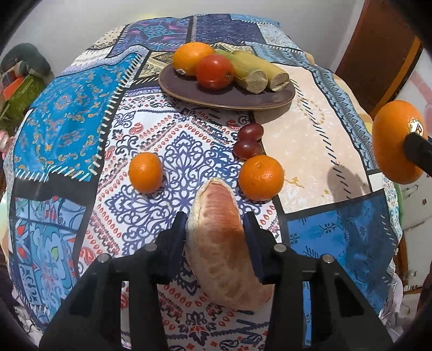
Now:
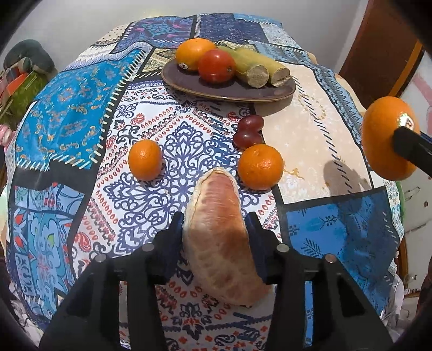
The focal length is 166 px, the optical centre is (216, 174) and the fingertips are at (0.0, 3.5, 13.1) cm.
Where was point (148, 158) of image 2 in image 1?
[148, 172]
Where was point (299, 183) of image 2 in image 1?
[298, 192]
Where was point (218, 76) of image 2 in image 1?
[216, 83]
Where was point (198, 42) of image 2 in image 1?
[195, 46]
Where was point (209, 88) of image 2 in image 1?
[208, 95]
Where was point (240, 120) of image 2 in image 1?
[240, 129]
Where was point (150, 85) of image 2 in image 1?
[147, 92]
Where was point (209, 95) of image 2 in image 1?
[208, 104]
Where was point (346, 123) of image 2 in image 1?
[345, 126]
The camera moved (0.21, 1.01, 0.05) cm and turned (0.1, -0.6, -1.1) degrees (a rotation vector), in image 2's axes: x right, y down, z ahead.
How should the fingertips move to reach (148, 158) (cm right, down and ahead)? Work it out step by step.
Match in image 1: (148, 172)
Lens distortion: small
Corrected for the turn = (148, 172) rotated by (-0.1, 0.6, 1.1) degrees = (150, 171)
Parallax in y = 171 − 158 = 13 px
Pixels from centre = 171 − 174 = -3 px
Depth = (focal length × move down − pixels from centre × move ahead) ÷ parallax = (166 × 1.01 − (-3) × 0.05) ÷ 13 = (167.66 − (-0.15)) ÷ 13 = 167.81 ÷ 13 = 12.9 cm
Right of the camera ≈ -5.6 cm
Down from the camera ≈ -1.3 cm
From the fingertips = (right, down, depth) − fingertips = (-5.6, -1.3, 12.9) − (0.0, 3.5, 13.1) = (-5.6, -4.8, -0.2) cm
Between the fingers? no
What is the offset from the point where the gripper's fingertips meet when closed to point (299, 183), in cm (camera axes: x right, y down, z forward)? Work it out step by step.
Match in image 1: (298, 192)
Lens distortion: too large to triangulate
Estimated depth ≈ 14.0 cm
Right of the camera ≈ 7.6 cm
Down from the camera ≈ 0.8 cm
From the fingertips = (right, down, depth) − fingertips = (7.6, 0.8, 14.0) − (0.0, 3.5, 13.1) = (7.6, -2.7, 0.9) cm
Between the fingers? no
